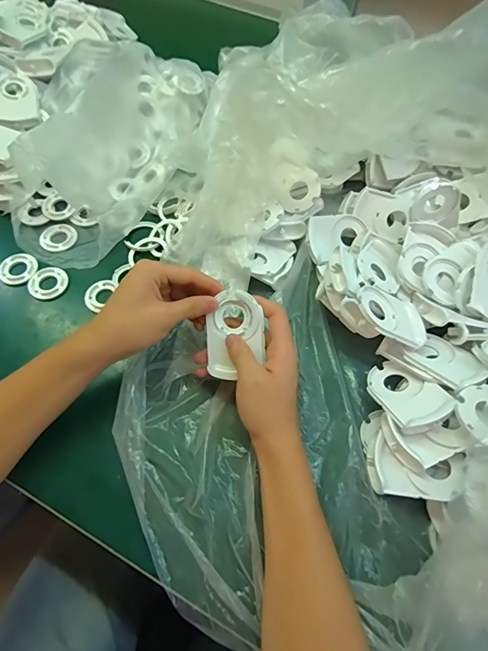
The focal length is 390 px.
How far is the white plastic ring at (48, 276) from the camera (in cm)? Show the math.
Edges: (27, 283), (68, 283)
True size ≈ 4.9 cm
Apparent size = 68 - 27 = 41 px
Distance from the camera = focal length × true size / apparent size = 390 × 4.9 / 41 = 46.6 cm
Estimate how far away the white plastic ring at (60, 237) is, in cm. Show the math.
Edges: (39, 238), (77, 237)
True size ≈ 4.9 cm
Apparent size = √((77 - 39)² + (238 - 237)²) = 38 px
Distance from the camera = focal length × true size / apparent size = 390 × 4.9 / 38 = 50.3 cm
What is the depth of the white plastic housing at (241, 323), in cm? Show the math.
Edges: (231, 288), (234, 380)
True size ≈ 8.9 cm
Apparent size = √((234 - 231)² + (380 - 288)²) = 92 px
Distance from the camera = focal length × true size / apparent size = 390 × 8.9 / 92 = 37.7 cm
